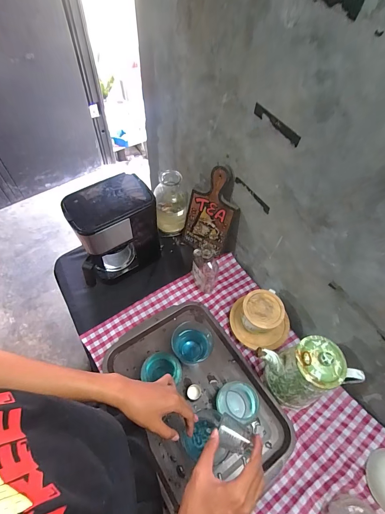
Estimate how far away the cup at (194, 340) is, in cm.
68.9
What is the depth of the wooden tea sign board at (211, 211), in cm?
79.4
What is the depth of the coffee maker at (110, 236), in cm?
74.7
